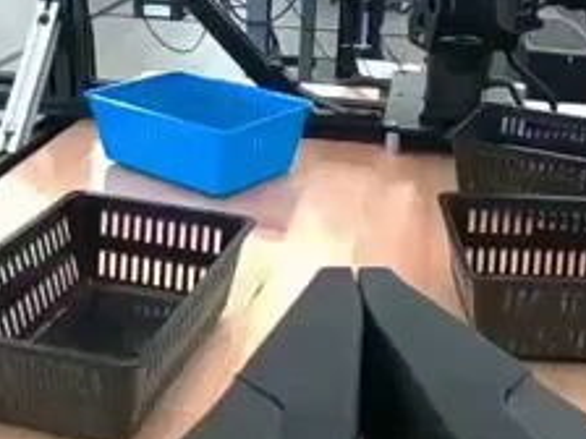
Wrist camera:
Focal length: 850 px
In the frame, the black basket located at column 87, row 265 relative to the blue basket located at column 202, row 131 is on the left.
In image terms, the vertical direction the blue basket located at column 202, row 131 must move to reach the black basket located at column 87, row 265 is down.
